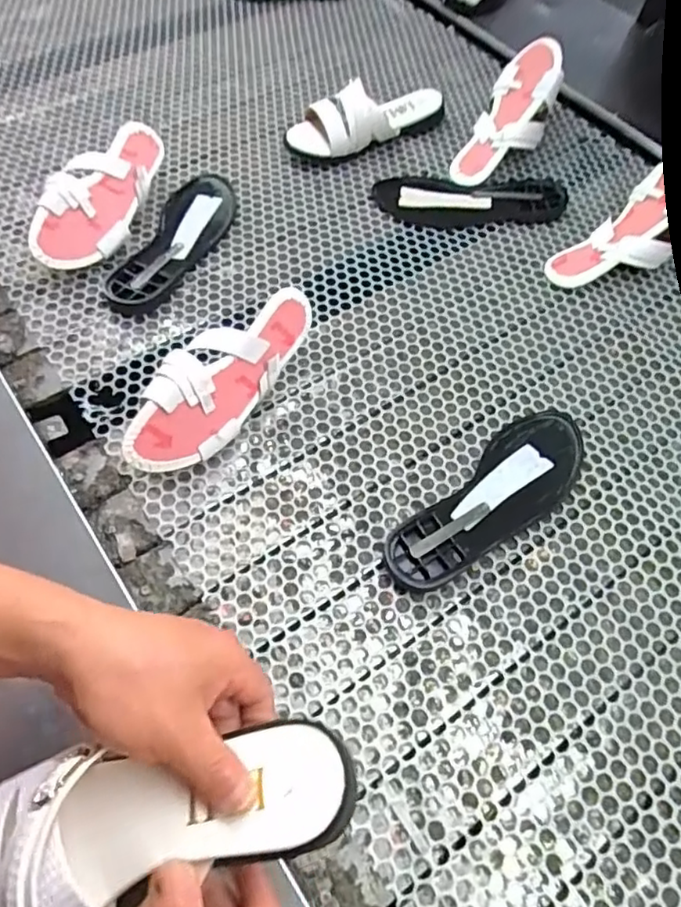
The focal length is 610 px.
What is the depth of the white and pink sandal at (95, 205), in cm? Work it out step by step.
Edge pixels: (128, 121), (62, 271)
Real size ≈ 18.9 cm
Size in pixels = √((128 - 62)² + (271 - 121)²) = 164 px
Depth = focal length · real size / size in pixels = 610 · 18.9 / 164 = 70.3 cm
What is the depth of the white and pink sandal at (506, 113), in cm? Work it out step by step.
Edge pixels: (552, 37), (471, 186)
Real size ≈ 22.2 cm
Size in pixels = √((552 - 471)² + (186 - 37)²) = 170 px
Depth = focal length · real size / size in pixels = 610 · 22.2 / 170 = 79.7 cm
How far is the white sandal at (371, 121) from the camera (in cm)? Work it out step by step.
Edge pixels: (285, 146), (440, 92)
Real size ≈ 21.7 cm
Size in pixels = √((440 - 285)² + (146 - 92)²) = 164 px
Depth = focal length · real size / size in pixels = 610 · 21.7 / 164 = 80.7 cm
